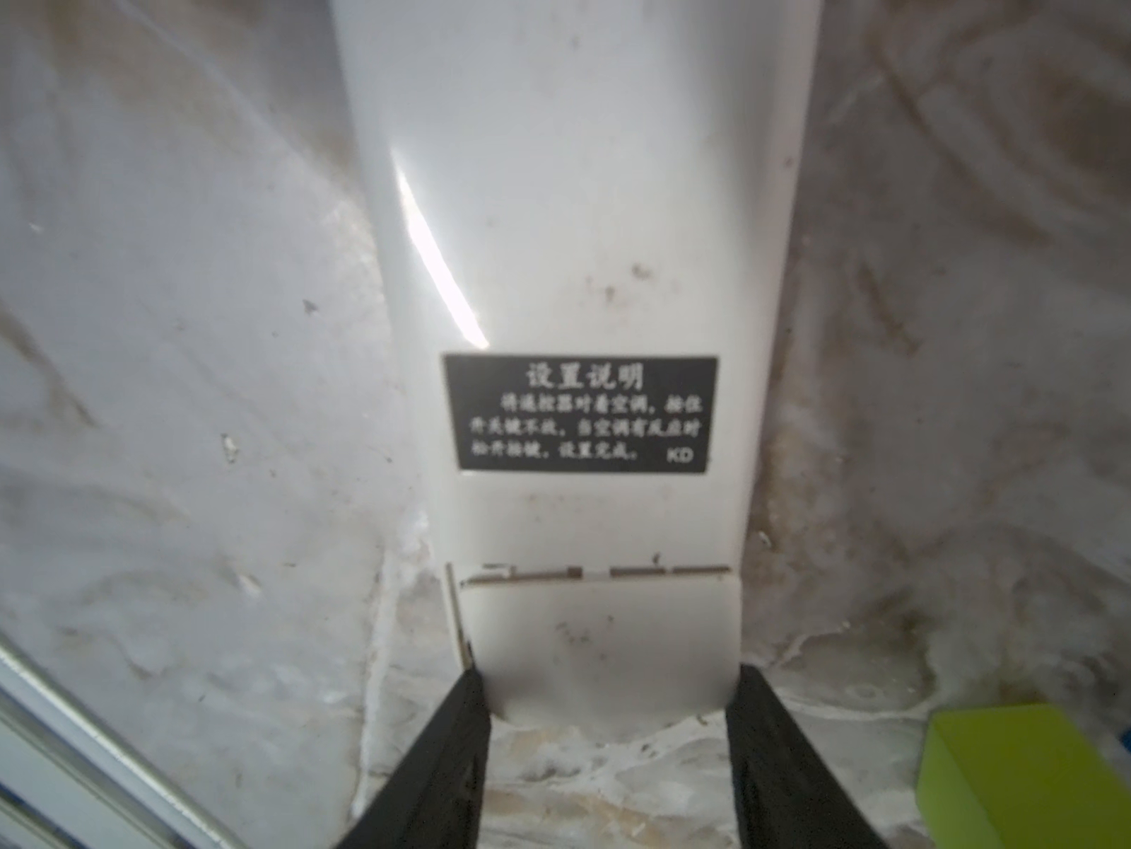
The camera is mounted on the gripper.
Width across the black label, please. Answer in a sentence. The estimated width of the black label is 1.6 centimeters.
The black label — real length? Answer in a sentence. The estimated length of the black label is 3.7 centimeters.
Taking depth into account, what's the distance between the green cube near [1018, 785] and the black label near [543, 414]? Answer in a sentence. The distance from the green cube near [1018, 785] to the black label near [543, 414] is 12.4 centimeters.
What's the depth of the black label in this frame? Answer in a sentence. The black label is at a depth of 6.7 centimeters.
